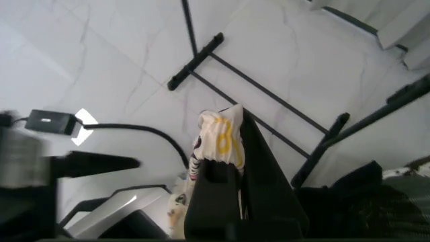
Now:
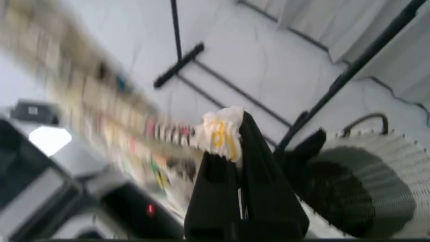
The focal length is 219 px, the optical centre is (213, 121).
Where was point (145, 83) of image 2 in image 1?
[158, 84]
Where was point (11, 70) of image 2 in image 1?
[25, 76]
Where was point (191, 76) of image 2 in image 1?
[209, 73]
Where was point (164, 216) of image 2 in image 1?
out of view
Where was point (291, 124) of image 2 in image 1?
[327, 129]
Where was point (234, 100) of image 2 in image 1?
[259, 101]
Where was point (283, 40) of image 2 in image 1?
[318, 24]
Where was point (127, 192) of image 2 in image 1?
[136, 224]
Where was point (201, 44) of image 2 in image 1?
[221, 36]
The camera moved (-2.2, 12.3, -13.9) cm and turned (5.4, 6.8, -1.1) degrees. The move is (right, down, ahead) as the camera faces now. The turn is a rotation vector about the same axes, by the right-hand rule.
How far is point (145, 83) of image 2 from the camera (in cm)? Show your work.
Same point in image 1: (158, 84)
Lens distortion: small
Without the rotation = (158, 84) rotated by (-5.4, -6.8, 1.1) degrees = (131, 103)
Disparity in y = 103 - 83 = 20 px
Pixels from centre = 103 - 121 = -18 px
Depth = (focal length * move down - pixels from centre * move ahead) / disparity = (219 * 12.3 - (-18) * (-13.9)) / 20 = (2693.7 - 250.2) / 20 = 2443.5 / 20 = 122.2 cm
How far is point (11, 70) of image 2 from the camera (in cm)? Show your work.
Same point in image 1: (25, 76)
Lens distortion: small
Without the rotation = (25, 76) rotated by (-5.4, -6.8, 1.1) degrees = (-21, 89)
Disparity in x = -21 - 11 = -32 px
Pixels from centre = -21 - 213 = -234 px
Depth = (focal length * move right - pixels from centre * move ahead) / disparity = (219 * (-2.2) - (-234) * (-13.9)) / (-32) = (-481.8 - 3252.6) / (-32) = -3734.4 / (-32) = 116.7 cm
